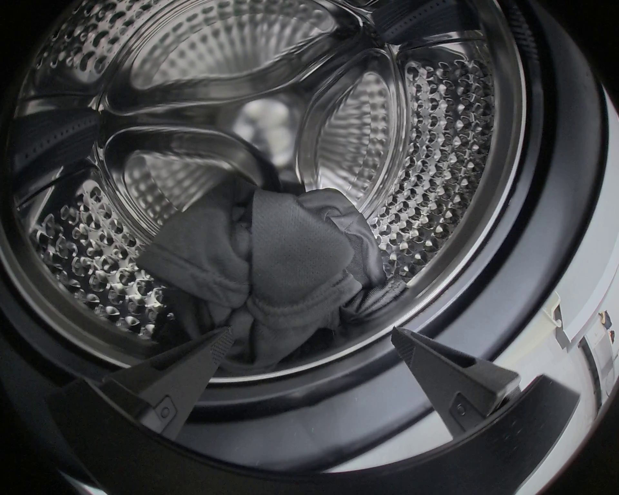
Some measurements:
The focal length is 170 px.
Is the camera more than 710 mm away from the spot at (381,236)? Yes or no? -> No
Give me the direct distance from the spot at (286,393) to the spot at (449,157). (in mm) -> 343 mm
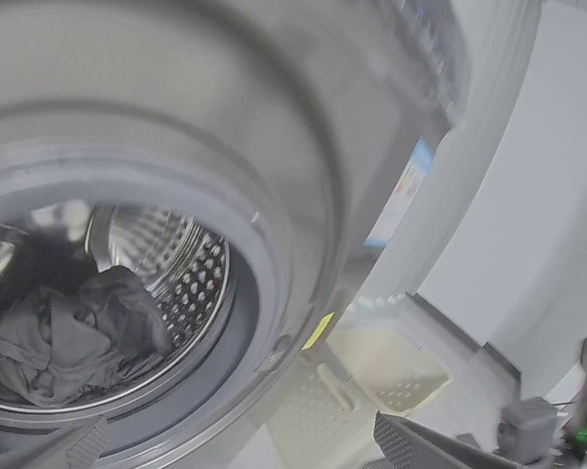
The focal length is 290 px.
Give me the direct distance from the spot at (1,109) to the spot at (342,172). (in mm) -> 196 mm
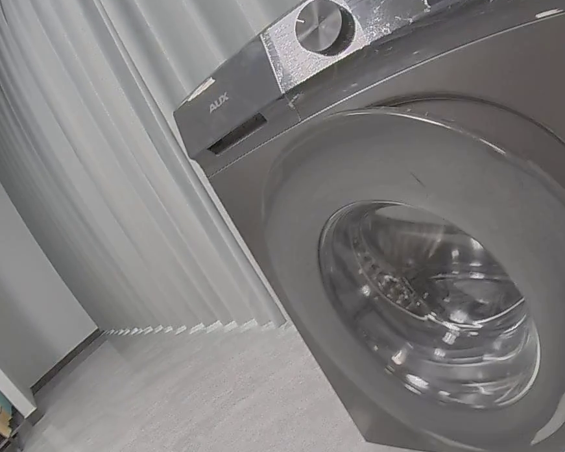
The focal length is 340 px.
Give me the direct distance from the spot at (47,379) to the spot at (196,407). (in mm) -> 3151 mm
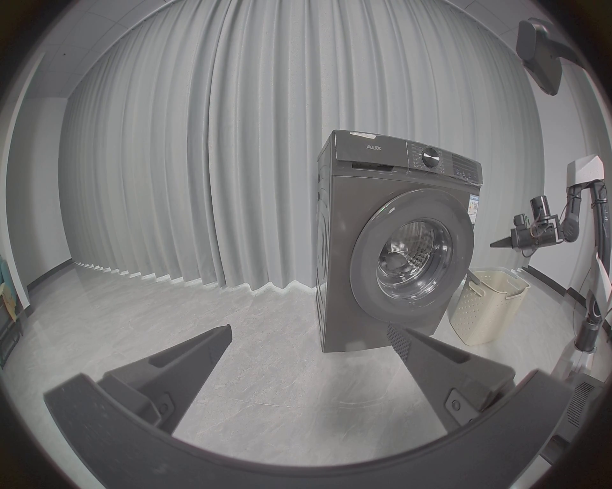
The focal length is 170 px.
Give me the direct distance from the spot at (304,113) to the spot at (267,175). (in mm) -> 414 mm
